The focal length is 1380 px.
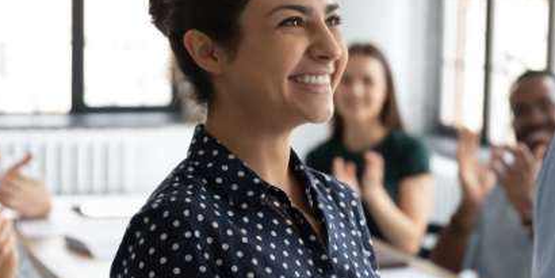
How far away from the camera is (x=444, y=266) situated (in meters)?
4.18

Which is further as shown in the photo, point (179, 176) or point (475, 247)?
point (475, 247)

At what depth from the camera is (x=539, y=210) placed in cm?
115

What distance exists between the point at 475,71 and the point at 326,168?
12.6 feet

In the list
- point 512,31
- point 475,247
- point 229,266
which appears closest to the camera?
point 229,266

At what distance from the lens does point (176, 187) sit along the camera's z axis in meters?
1.67

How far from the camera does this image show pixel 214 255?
63.1 inches

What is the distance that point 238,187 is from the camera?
1703 millimetres

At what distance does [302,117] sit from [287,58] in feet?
0.25

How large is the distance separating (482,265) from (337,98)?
0.97m

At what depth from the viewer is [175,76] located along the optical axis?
198 cm

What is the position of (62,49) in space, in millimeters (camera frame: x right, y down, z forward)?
(-1428, -594, 9282)

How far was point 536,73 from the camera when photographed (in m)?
4.13

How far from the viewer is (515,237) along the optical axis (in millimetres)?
3926

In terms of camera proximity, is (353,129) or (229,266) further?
(353,129)

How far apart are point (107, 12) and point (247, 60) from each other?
768cm

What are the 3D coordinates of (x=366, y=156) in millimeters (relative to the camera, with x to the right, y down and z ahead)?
(297, 59, 4621)

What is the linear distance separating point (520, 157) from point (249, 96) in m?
2.15

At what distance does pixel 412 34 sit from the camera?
9.05m

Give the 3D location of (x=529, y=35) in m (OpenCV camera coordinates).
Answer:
(1.44, -0.59, 7.87)

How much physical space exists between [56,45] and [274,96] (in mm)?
7672

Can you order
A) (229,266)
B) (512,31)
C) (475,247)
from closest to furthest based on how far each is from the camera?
(229,266), (475,247), (512,31)

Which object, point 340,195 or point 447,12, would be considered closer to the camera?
point 340,195
